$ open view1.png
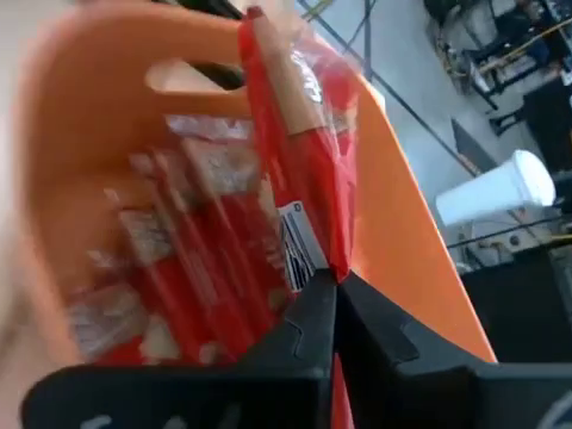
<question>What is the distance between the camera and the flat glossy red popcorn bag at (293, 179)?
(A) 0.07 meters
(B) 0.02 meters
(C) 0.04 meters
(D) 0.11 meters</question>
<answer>(D)</answer>
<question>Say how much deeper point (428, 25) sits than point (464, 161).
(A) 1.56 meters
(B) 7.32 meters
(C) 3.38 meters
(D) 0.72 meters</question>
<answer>(D)</answer>
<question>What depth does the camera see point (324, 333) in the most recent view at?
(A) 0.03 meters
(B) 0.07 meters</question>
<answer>(B)</answer>
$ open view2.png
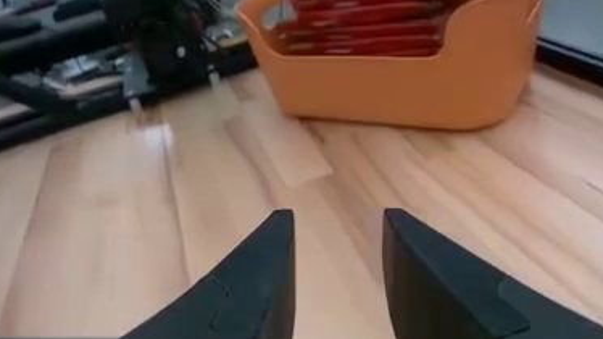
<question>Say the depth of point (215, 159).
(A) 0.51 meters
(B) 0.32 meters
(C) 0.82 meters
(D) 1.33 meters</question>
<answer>(A)</answer>
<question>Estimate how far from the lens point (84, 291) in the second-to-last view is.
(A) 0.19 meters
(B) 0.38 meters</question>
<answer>(A)</answer>
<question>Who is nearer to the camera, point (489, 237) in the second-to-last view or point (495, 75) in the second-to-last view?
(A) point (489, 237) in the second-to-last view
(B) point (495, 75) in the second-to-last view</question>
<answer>(A)</answer>
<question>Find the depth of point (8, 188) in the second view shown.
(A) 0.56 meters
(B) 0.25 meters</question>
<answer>(A)</answer>
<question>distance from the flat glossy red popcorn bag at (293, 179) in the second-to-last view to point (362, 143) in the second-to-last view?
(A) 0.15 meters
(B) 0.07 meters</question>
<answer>(A)</answer>
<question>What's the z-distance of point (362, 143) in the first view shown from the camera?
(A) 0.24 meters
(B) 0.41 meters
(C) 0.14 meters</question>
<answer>(A)</answer>
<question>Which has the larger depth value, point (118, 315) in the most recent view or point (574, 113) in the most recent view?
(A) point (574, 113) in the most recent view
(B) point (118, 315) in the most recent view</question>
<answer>(A)</answer>
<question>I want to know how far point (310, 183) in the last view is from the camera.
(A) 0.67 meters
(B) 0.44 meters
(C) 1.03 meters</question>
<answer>(B)</answer>
